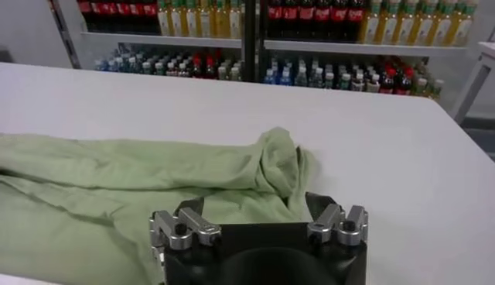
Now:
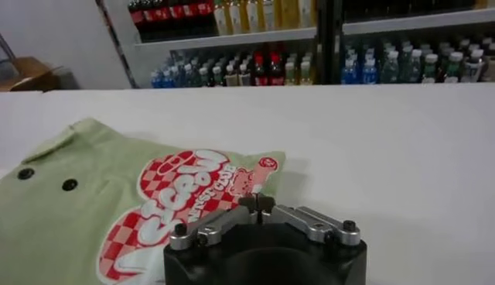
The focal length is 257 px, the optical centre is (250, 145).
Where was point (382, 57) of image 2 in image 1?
[295, 71]
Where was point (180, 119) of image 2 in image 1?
[100, 92]
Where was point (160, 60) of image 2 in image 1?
[107, 50]
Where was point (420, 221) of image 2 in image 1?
[213, 146]
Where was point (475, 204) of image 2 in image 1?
[244, 141]
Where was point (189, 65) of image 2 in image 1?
[134, 58]
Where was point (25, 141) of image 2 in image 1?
out of view
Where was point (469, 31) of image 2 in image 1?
[361, 59]
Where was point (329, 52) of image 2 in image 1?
[252, 62]
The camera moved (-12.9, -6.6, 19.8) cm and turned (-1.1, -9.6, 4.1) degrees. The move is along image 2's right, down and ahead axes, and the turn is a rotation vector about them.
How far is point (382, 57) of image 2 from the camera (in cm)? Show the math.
Match in image 1: (295, 71)
Lens distortion: small
With the camera's turn undone = (295, 71) rotated by (1.1, 9.6, -4.1) degrees = (336, 57)
Disparity in x = 336 - 382 = -46 px
Pixels from centre = 336 - 250 = 86 px
Depth = (focal length × move right - pixels from centre × move ahead) / disparity = (257 × (-12.9) - 86 × 19.8) / (-46) = (-3315.3 - 1702.8) / (-46) = -5018.1 / (-46) = 109.1 cm
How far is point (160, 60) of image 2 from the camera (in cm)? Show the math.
Match in image 1: (107, 50)
Lens distortion: small
With the camera's turn undone = (107, 50) rotated by (1.1, 9.6, -4.1) degrees = (152, 60)
Disparity in x = 152 - 160 = -8 px, too small to triangulate
Estimated depth ≈ 153.3 cm
